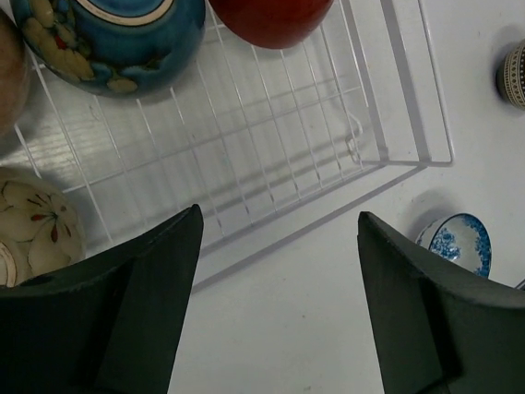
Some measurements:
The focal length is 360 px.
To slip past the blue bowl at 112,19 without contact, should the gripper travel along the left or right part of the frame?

Right.

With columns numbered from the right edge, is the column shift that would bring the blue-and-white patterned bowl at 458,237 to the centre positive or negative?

Positive.

